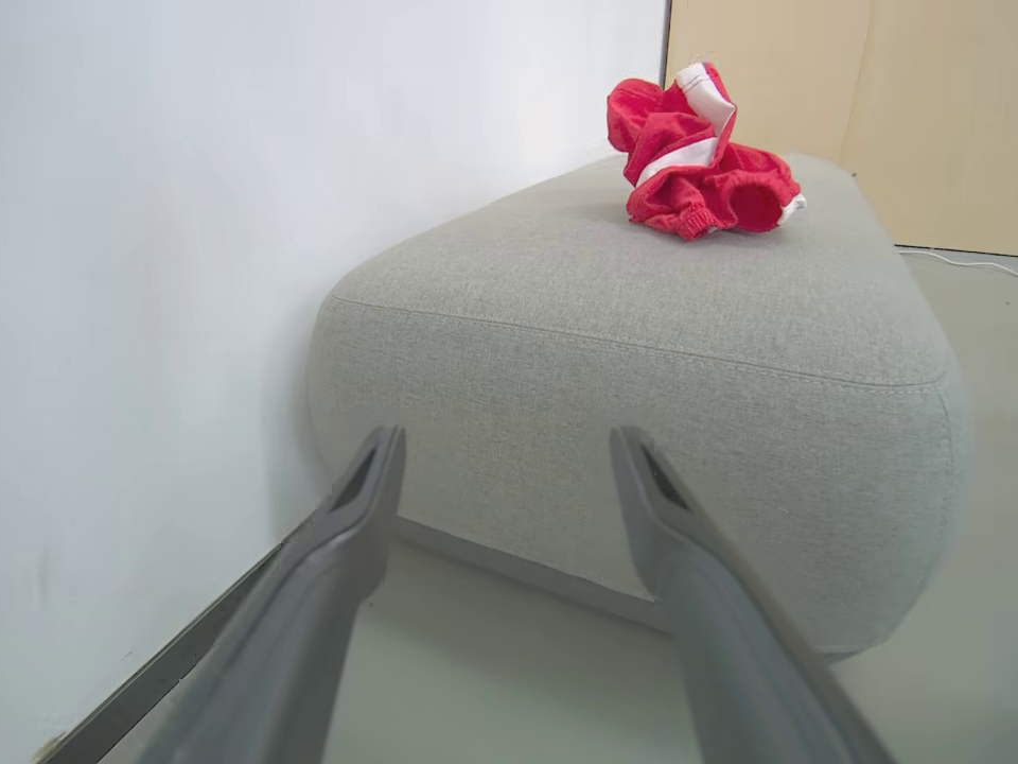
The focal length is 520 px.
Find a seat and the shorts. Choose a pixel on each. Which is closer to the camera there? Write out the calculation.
Seat: at (634, 317), depth ≈ 37.0 cm
Shorts: at (698, 159), depth ≈ 45.2 cm
Compare the depths: 37.0 < 45.2
Closer to the camera: seat
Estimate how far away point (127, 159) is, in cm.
36.8
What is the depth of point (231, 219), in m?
0.452
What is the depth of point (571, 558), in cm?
43.9
